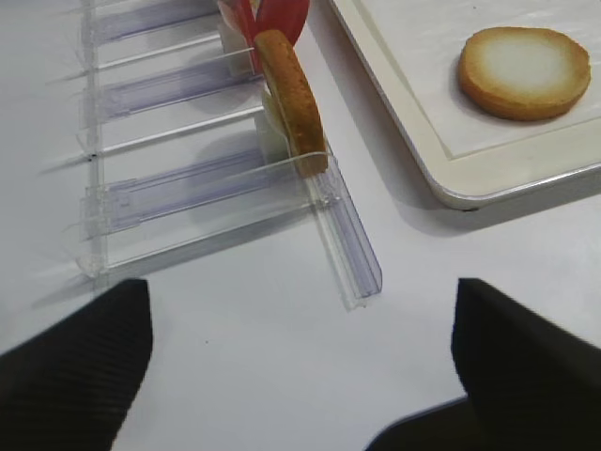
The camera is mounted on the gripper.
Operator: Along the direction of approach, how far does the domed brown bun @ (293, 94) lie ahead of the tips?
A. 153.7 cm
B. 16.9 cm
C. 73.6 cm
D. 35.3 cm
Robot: B. 16.9 cm
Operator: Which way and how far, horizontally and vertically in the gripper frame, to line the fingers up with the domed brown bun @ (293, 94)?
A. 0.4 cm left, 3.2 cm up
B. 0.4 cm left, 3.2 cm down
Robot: A. 0.4 cm left, 3.2 cm up
